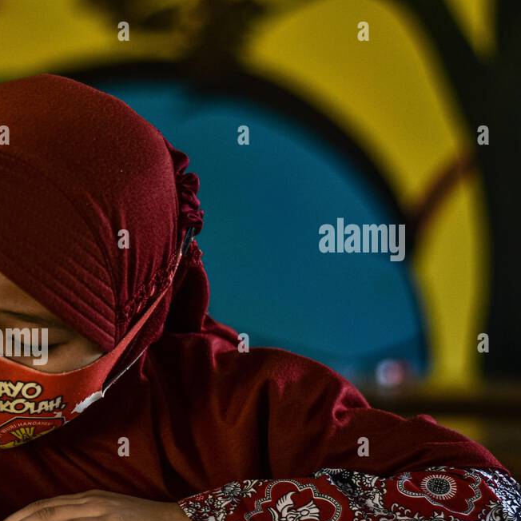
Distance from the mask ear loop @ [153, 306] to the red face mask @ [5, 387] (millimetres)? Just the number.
113
